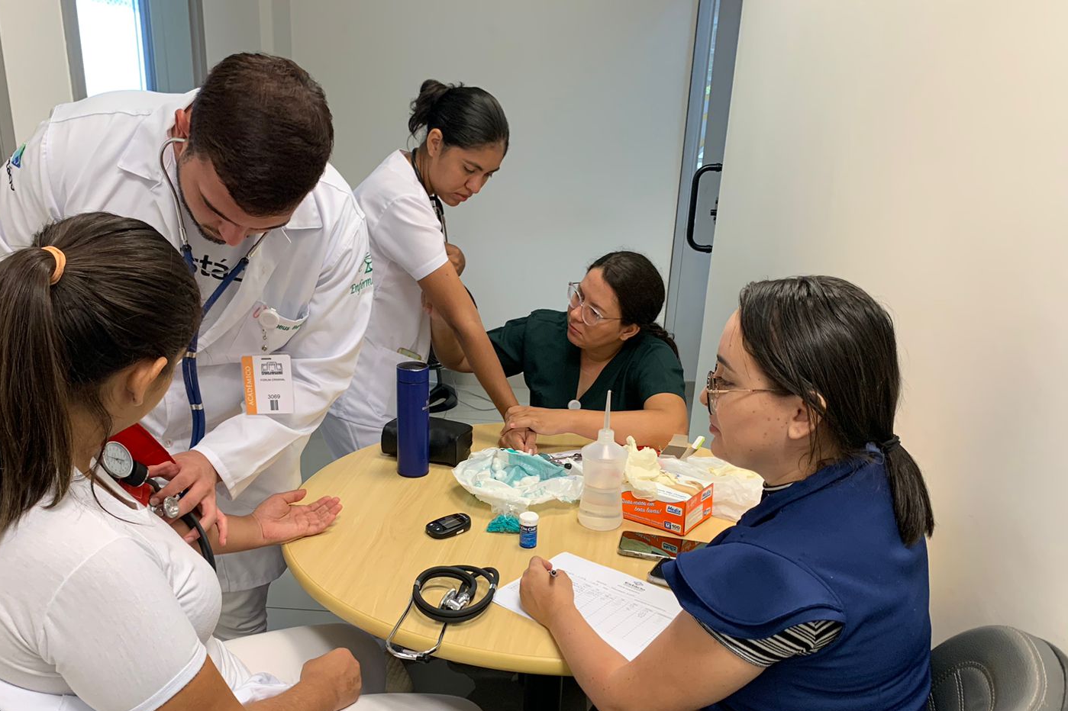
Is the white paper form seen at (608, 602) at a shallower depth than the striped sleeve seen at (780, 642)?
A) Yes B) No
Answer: B
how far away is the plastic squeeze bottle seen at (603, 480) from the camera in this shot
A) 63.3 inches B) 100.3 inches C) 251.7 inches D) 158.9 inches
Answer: A
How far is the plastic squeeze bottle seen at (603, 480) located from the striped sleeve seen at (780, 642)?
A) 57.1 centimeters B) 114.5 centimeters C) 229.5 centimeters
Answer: A
